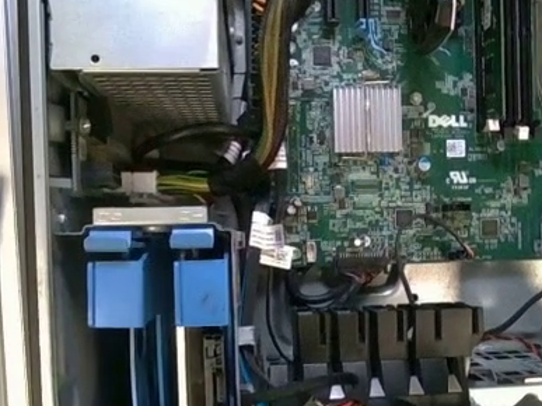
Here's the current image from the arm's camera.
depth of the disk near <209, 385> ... 22.2 centimetres.
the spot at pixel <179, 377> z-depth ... 22.5 centimetres.
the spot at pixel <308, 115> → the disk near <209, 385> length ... 19.9 centimetres.
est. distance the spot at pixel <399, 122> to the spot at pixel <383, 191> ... 4.5 centimetres.
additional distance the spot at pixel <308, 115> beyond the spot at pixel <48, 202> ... 15.6 centimetres.
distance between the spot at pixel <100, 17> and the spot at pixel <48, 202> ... 7.1 centimetres.
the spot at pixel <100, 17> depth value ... 21.3 centimetres.
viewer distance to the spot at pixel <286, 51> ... 28.3 centimetres.
